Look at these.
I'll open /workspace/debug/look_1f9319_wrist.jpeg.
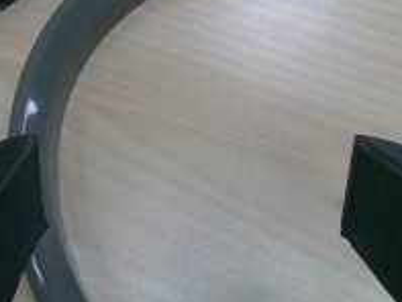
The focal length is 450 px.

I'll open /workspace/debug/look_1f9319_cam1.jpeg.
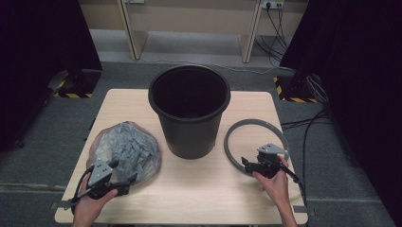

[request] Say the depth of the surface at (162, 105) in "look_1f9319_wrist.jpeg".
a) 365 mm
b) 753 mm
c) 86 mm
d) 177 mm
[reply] d)
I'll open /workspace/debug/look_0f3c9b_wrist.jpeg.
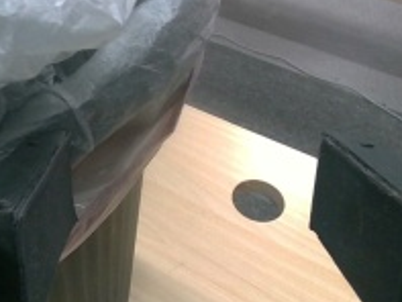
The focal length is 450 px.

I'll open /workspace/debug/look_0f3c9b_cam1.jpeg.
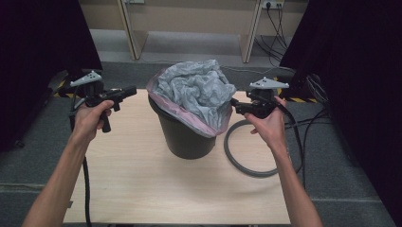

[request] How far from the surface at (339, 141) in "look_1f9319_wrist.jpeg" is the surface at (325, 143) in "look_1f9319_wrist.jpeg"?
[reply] 6 mm
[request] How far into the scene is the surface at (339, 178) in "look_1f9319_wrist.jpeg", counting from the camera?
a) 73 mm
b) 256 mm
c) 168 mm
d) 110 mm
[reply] c)
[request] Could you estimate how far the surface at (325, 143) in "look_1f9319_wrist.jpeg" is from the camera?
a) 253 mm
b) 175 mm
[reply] b)
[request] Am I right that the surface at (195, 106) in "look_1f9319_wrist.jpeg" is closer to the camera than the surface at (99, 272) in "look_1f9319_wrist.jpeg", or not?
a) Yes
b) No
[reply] b)
